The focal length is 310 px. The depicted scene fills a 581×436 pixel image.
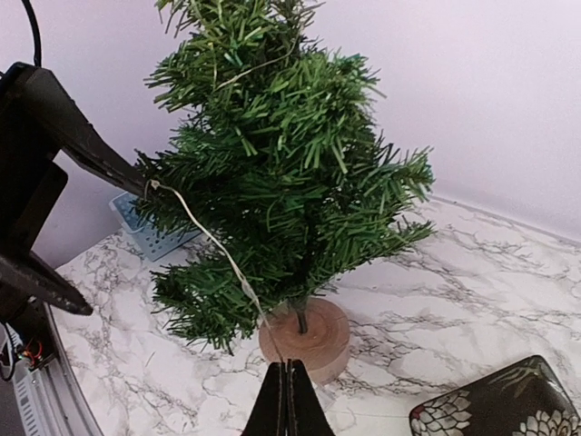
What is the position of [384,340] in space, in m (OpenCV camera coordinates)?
(0.132, 0.161, 0.369)

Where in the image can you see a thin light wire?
(218, 245)

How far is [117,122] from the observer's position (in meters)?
0.684

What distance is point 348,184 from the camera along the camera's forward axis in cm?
17.9

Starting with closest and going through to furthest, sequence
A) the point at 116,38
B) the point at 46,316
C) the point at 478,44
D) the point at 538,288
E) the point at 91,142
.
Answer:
the point at 91,142 → the point at 538,288 → the point at 478,44 → the point at 46,316 → the point at 116,38

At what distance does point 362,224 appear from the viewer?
18.3cm

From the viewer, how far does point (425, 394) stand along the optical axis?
0.293m

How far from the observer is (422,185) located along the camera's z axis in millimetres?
173

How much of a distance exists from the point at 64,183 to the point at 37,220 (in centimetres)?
2.7

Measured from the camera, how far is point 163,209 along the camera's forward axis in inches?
7.68

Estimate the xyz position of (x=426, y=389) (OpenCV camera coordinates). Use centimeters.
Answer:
(16.6, 20.1, 29.8)

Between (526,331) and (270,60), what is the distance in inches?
17.54

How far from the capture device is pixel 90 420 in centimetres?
30.7

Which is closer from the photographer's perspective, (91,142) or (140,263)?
(91,142)

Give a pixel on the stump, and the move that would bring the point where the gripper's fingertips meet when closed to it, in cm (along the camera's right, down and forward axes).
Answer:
[305, 338], offset (2.5, 8.8, 24.6)

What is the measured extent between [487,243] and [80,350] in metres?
0.720

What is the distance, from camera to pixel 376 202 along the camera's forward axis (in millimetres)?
182

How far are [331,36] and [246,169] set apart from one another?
58.8 cm

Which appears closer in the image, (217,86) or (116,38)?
(217,86)
